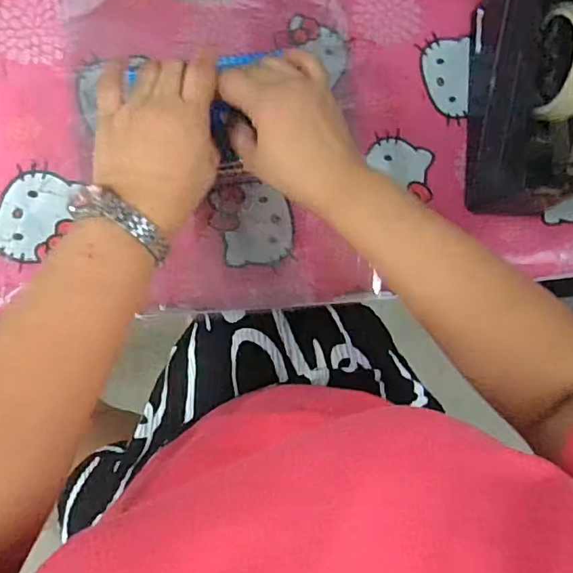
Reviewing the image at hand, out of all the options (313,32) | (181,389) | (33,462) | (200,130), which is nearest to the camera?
(33,462)

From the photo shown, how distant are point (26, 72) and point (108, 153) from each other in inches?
6.78

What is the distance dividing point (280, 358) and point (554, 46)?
0.373 metres

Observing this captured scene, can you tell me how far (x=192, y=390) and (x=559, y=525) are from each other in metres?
0.458

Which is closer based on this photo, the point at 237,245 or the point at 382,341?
the point at 237,245

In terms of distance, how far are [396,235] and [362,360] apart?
197mm

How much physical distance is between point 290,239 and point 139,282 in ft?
0.578

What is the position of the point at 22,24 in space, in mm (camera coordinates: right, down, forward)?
(-225, -225, 460)

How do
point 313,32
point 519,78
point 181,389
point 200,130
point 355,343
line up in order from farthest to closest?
point 181,389 → point 355,343 → point 313,32 → point 519,78 → point 200,130

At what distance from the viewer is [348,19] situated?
494 millimetres

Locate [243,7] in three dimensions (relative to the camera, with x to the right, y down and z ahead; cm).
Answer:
(-3.9, -26.0, 48.5)

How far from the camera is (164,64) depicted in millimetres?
370

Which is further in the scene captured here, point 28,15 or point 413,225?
point 28,15

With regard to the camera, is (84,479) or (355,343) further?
(84,479)

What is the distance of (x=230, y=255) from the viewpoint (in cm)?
47.9

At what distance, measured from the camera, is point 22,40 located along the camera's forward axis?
18.12 inches

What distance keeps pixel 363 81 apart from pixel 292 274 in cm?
19.8

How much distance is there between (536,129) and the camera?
440 millimetres

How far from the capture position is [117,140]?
0.358 meters

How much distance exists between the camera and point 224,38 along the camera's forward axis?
483mm

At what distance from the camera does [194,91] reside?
0.362 metres

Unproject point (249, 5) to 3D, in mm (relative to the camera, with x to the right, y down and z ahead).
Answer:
(-33, -262, 485)

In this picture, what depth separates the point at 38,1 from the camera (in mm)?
462
